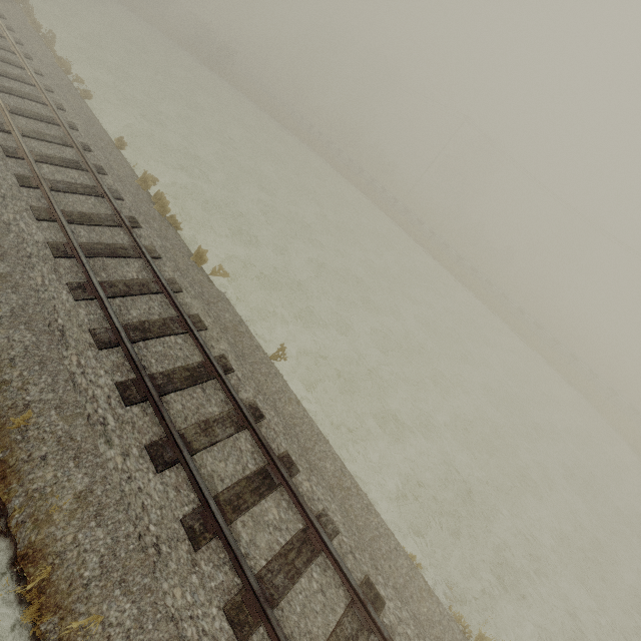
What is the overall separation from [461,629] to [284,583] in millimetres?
5084

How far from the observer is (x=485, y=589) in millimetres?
8852

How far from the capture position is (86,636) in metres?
4.14

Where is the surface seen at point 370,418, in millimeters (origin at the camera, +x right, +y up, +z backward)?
(1768, -3482, -11430)

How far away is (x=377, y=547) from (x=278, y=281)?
10528 millimetres

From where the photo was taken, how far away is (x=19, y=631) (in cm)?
434

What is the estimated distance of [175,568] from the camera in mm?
4875

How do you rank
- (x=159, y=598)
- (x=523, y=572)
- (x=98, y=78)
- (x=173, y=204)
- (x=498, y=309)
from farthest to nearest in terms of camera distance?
1. (x=498, y=309)
2. (x=98, y=78)
3. (x=173, y=204)
4. (x=523, y=572)
5. (x=159, y=598)

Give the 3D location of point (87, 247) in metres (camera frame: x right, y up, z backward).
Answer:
(-5.92, 1.85, -8.15)

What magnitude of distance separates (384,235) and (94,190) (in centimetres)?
2321

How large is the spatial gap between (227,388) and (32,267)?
5.06 metres

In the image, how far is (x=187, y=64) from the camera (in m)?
33.8

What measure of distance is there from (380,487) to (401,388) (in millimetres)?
5036

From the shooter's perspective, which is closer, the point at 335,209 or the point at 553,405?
the point at 553,405

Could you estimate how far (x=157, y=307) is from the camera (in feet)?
26.6

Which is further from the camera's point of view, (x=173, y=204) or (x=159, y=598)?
(x=173, y=204)

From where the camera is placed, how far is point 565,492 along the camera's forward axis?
1449cm

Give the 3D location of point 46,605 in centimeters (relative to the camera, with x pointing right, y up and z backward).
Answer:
(-367, -381, -429)

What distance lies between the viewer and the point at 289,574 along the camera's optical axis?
5547 millimetres

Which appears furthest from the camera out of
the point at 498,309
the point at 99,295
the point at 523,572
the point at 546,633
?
the point at 498,309

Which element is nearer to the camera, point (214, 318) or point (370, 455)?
point (214, 318)

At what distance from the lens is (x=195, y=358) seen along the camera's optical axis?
25.1 ft
